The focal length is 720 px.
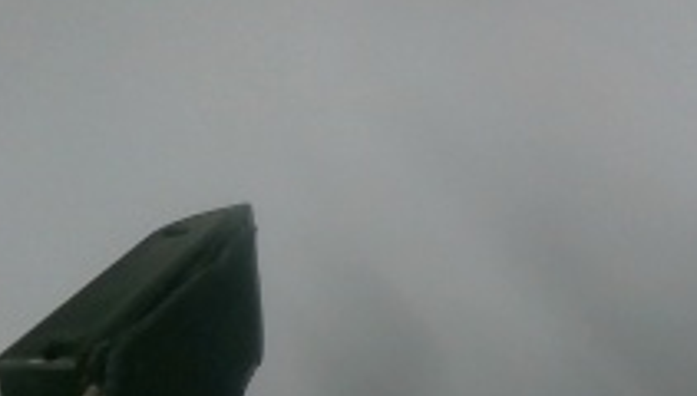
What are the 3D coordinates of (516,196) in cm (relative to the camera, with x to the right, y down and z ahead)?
(3.7, 0.0, 15.4)

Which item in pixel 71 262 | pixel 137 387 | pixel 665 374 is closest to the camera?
pixel 137 387

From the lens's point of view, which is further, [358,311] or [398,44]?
[398,44]

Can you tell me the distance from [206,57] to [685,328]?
13.6 cm

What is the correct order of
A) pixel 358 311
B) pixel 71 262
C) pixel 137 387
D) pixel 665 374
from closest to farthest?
pixel 137 387, pixel 665 374, pixel 358 311, pixel 71 262

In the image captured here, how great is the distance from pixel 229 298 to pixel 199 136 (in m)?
0.101

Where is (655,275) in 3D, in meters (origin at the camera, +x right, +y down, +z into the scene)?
(0.062, 0.016, 0.137)

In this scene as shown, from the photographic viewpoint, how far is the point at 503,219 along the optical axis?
5.98 inches

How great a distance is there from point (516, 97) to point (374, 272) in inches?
2.18

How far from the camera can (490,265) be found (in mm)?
147

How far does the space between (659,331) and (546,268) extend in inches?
1.01

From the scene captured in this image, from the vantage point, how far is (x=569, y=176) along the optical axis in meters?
0.154

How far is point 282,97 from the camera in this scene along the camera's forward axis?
7.24 inches

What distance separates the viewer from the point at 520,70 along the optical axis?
0.568 ft

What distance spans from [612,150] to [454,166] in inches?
1.43

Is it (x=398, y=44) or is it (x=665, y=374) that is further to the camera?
(x=398, y=44)

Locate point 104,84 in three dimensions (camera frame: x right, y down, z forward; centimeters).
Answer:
(-6.1, -2.9, 19.8)

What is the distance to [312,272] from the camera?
0.511 feet

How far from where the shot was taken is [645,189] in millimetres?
148

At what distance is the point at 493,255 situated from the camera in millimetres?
148

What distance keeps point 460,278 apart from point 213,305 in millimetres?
75

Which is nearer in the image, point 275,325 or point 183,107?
point 275,325

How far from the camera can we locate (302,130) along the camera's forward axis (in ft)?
0.581
